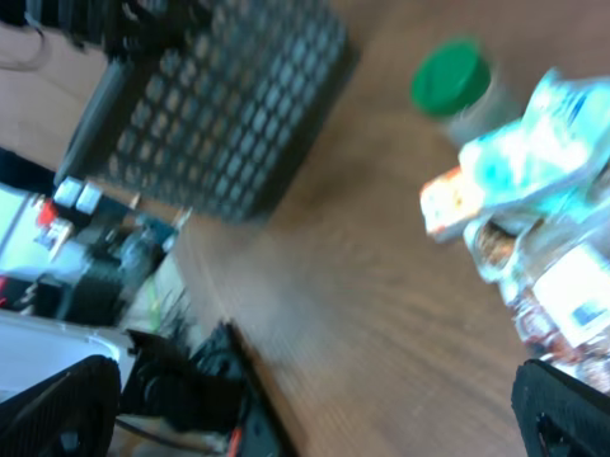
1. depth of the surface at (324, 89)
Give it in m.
Approx. 0.605 m.
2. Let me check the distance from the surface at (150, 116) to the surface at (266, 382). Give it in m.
Approx. 0.346 m.
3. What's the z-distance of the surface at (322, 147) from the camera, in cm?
Approx. 60.5 cm.
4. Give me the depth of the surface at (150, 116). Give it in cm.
Approx. 49.6 cm.
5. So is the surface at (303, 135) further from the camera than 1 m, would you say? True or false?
False.
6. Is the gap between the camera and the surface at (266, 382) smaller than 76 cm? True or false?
True.
